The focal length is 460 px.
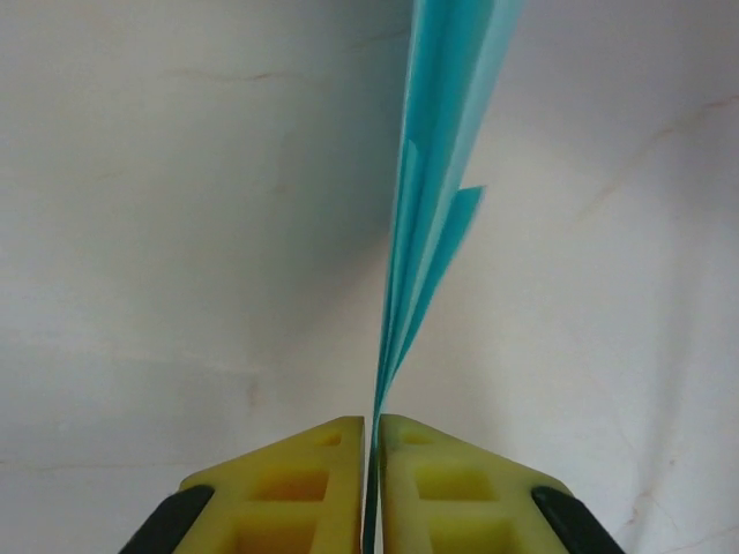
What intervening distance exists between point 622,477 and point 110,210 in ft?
0.93

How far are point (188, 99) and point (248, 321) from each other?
0.238 ft

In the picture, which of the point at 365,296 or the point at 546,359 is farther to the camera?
the point at 546,359

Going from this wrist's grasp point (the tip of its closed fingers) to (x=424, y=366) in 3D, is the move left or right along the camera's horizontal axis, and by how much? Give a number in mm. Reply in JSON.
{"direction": "right", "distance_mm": 22}

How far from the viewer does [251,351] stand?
0.523 ft

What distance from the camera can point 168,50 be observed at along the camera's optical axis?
12.8 centimetres

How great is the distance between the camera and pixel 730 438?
0.28 metres

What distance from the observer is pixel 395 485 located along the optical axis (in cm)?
6.5

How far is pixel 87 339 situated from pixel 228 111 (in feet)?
0.27

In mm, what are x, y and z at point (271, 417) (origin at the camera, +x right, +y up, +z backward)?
(-35, -52, -169)

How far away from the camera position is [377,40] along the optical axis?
0.482ft

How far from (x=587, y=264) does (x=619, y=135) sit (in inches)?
2.22

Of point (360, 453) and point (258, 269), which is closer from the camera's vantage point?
point (360, 453)

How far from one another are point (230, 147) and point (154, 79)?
0.03m

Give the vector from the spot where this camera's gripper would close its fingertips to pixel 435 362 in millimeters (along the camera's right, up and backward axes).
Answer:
(27, -2, -94)

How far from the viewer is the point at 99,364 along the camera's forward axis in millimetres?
143

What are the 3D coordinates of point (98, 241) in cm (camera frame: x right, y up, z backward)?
(-8.0, 1.1, -13.5)

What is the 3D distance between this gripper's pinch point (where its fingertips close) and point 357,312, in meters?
0.08

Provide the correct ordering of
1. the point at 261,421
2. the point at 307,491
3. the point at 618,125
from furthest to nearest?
the point at 618,125 > the point at 261,421 > the point at 307,491

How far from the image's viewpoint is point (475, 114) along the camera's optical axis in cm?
16.3

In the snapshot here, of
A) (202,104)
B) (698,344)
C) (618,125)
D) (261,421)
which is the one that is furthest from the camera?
(698,344)

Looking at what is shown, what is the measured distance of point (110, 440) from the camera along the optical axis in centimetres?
15.1

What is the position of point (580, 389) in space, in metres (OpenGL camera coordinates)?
(0.105, -0.055, -0.222)

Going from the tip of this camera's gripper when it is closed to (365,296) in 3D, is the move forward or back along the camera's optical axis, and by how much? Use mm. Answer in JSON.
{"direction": "forward", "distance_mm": 75}

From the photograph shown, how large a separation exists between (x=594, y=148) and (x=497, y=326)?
84 mm

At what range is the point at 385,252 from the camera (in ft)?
0.55

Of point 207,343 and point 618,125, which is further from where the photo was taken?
point 618,125
